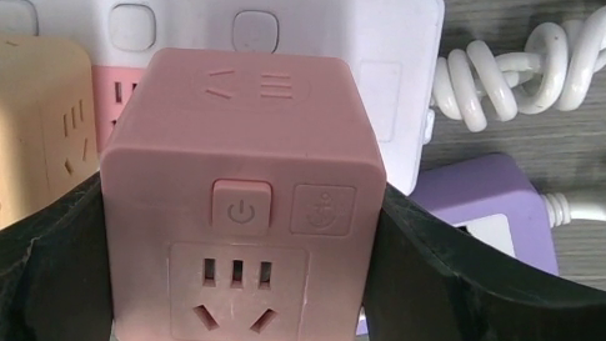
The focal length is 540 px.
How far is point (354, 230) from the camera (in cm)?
11.3
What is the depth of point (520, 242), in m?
0.20
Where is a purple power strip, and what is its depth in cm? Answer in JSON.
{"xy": [476, 192], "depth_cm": 19.9}
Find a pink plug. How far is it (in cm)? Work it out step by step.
Pixel: (244, 174)
Endpoints: (104, 195), (378, 211)
Apparent span = √((378 − 104)² + (211 − 195)²) = 274 px
Actual span ≈ 5.6 cm
Depth = focal length × actual span / apparent span = 540 × 5.6 / 274 = 11.0 cm
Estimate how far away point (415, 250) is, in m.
0.09
